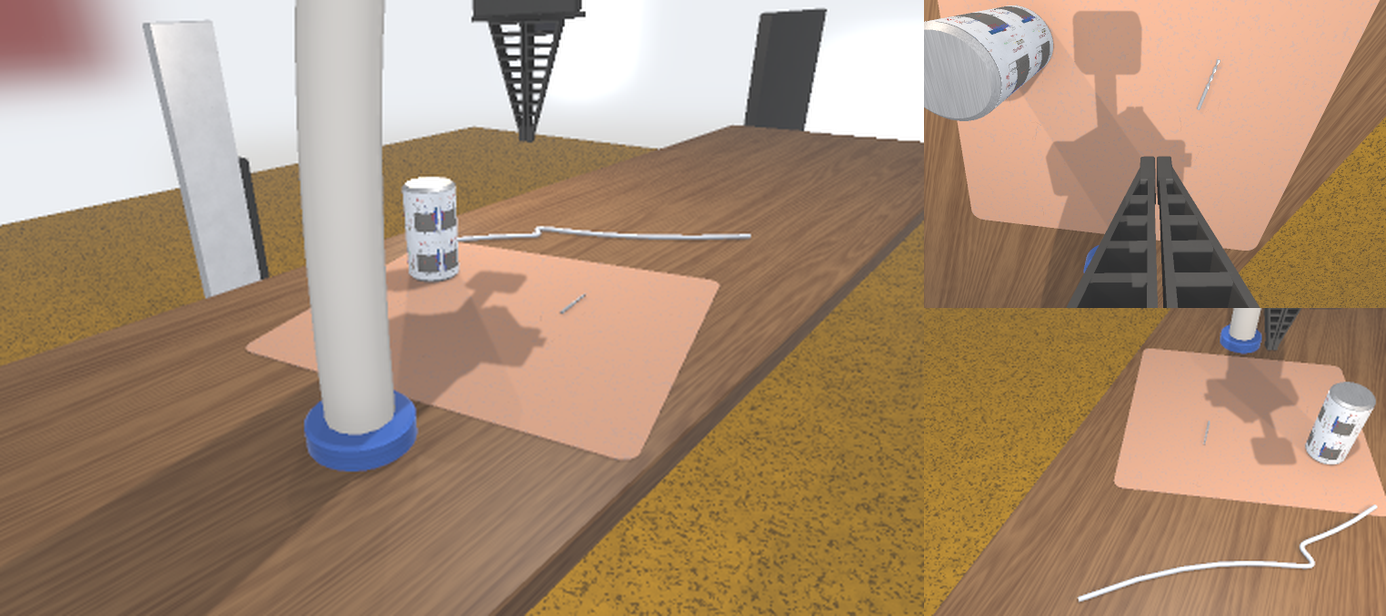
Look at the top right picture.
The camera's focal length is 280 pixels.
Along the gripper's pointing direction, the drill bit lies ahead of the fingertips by 0.178 m.
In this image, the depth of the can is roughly 0.173 m.
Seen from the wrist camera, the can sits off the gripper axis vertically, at 0.036 m up.
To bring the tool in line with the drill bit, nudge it right.
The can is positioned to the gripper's left.
